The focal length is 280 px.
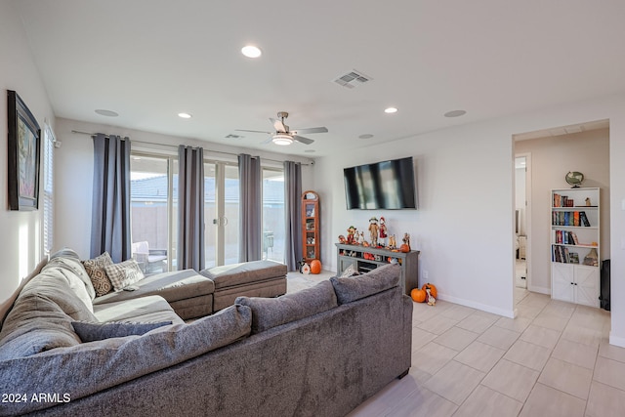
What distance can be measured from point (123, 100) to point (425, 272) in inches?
183

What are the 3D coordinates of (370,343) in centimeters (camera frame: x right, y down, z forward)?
(41, 95, 201)

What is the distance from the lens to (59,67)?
2389 mm

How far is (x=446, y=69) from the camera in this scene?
7.85 feet

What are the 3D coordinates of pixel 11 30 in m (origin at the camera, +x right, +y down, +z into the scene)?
(-1.73, -1.02, 1.64)

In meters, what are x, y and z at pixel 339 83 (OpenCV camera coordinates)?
(0.25, -1.17, 2.66)

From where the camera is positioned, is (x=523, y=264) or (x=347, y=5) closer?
(x=347, y=5)

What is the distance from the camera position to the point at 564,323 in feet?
11.0

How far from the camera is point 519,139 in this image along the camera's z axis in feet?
13.6

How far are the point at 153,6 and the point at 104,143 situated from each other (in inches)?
121

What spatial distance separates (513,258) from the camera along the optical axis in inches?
141

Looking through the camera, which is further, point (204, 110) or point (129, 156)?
point (129, 156)

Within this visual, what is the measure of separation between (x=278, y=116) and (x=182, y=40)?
1.65 meters

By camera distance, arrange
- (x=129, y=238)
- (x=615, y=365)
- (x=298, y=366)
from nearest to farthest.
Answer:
(x=298, y=366), (x=615, y=365), (x=129, y=238)

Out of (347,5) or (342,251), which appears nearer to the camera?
(347,5)

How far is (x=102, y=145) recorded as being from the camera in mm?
3930

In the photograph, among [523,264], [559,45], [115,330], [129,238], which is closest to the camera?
[115,330]

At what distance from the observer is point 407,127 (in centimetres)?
414

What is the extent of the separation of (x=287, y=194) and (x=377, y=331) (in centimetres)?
432

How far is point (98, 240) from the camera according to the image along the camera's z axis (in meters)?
3.87

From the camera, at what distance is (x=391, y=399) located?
6.81 feet

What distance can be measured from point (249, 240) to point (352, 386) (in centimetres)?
386

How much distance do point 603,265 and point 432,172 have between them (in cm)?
246
